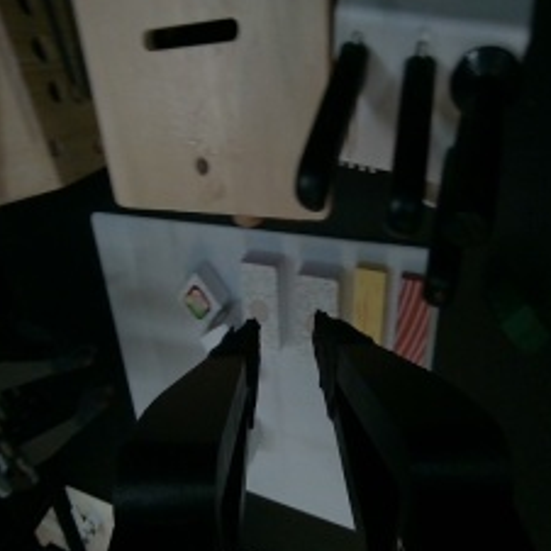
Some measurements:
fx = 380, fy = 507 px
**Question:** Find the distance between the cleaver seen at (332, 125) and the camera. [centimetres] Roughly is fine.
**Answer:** Maybe 14 centimetres.

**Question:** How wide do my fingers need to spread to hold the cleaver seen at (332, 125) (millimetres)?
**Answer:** It measures about 11 millimetres.

